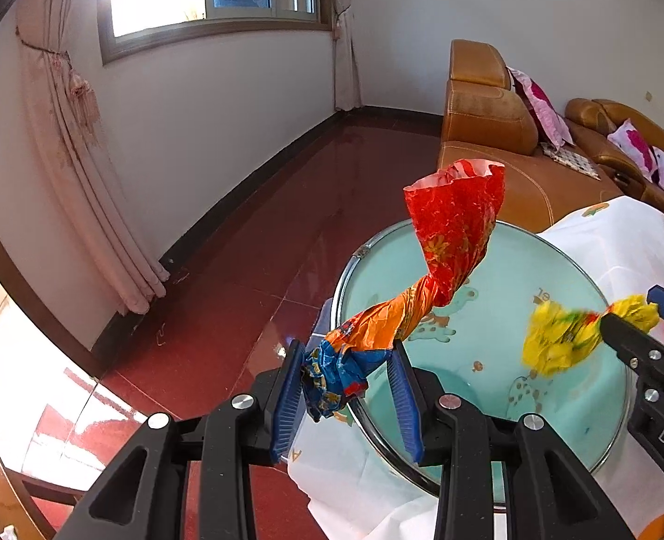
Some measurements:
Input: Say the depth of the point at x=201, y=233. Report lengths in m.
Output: The depth is 1.147 meters.
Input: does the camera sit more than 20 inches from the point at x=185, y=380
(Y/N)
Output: Y
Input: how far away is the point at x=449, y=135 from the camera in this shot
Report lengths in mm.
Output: Somewhere near 973 millimeters.
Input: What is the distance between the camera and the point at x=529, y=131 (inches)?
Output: I'd say 34.2 inches.
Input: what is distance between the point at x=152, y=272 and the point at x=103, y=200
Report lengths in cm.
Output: Around 28.4 centimeters, point to point.
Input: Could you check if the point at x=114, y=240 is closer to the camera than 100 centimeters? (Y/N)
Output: Y
